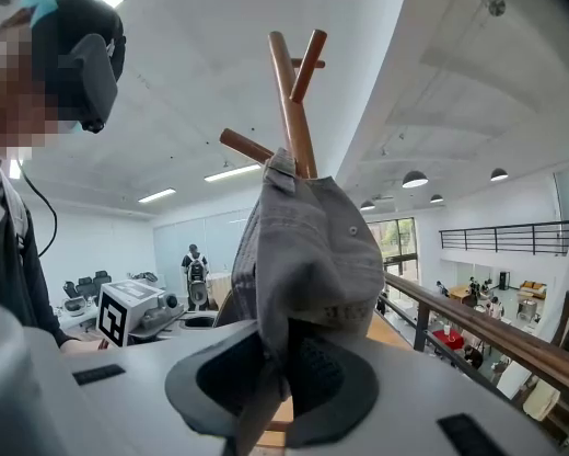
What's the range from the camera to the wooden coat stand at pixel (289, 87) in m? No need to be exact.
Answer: 0.2 meters
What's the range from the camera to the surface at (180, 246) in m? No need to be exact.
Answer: 4.2 meters
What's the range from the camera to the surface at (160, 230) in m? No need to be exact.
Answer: 4.4 meters
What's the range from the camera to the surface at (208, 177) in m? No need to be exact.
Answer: 3.0 meters
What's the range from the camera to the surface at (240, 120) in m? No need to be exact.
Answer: 2.7 meters
